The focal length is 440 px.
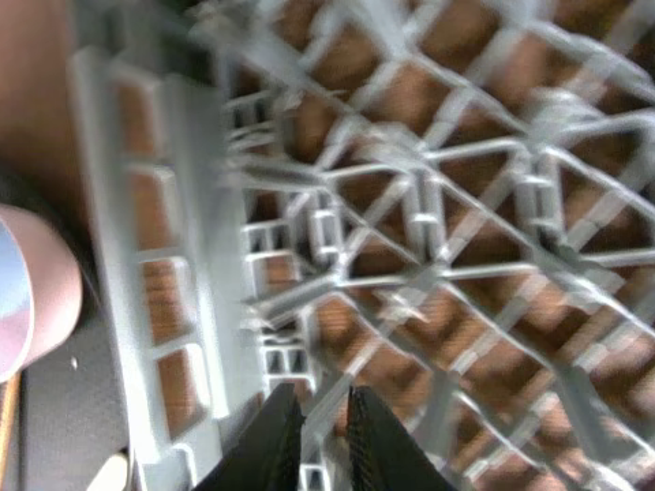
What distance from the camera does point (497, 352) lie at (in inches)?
8.63

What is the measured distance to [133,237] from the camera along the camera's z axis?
0.175 metres

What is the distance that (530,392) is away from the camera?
0.214 m

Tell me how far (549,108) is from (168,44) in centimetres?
17.6

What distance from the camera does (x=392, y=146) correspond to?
220mm

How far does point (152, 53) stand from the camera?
194 millimetres

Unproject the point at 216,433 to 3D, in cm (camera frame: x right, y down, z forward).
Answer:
(-5.3, 8.9, 20.9)

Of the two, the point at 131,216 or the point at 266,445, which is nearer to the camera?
the point at 266,445

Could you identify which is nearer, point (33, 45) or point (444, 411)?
point (444, 411)

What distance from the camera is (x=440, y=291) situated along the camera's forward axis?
222 millimetres

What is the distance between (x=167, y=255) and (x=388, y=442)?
149 mm

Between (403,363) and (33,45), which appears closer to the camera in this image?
(403,363)

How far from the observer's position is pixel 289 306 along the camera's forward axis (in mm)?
200

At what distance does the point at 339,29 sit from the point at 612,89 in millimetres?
130

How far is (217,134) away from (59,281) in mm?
144

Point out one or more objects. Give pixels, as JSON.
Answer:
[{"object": "grey dishwasher rack", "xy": [152, 274]}]

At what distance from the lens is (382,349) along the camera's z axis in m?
0.238

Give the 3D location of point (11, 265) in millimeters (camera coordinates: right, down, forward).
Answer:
(-199, 12, 275)
